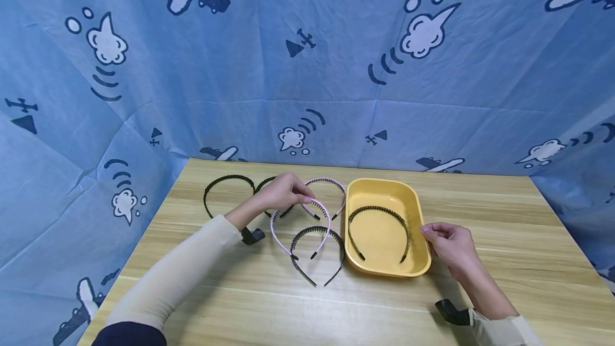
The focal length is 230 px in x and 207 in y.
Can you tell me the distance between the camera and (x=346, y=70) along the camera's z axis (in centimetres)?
46.8

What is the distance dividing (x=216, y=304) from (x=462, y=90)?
698 mm

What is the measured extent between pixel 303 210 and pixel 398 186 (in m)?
0.25

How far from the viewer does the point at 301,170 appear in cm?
70.7

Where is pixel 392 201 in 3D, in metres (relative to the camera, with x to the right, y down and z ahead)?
(0.235, 0.080, 0.570)

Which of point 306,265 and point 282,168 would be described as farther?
point 282,168

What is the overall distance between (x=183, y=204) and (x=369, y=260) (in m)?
0.49

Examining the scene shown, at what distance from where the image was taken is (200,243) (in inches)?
14.32

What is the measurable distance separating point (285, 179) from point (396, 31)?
1.176 ft

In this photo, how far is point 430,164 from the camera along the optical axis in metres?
0.64

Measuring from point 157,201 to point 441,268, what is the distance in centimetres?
71.3

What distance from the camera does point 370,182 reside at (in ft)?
1.88

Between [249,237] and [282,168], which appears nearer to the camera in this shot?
[249,237]

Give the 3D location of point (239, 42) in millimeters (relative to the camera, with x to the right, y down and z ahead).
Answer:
(-115, -281, 447)

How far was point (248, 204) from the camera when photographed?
1.366 ft

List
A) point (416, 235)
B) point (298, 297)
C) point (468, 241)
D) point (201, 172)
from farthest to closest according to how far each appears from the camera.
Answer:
point (201, 172)
point (416, 235)
point (298, 297)
point (468, 241)

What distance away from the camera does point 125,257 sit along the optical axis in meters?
0.54

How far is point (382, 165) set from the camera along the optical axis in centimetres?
66.3

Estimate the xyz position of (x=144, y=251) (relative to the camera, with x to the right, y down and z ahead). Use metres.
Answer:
(-0.362, 0.206, 0.541)

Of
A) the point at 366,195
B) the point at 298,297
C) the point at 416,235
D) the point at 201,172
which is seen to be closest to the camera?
the point at 298,297

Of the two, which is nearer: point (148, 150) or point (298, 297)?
point (298, 297)

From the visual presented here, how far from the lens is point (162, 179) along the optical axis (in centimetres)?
65.9

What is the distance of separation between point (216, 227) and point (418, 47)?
0.51 metres
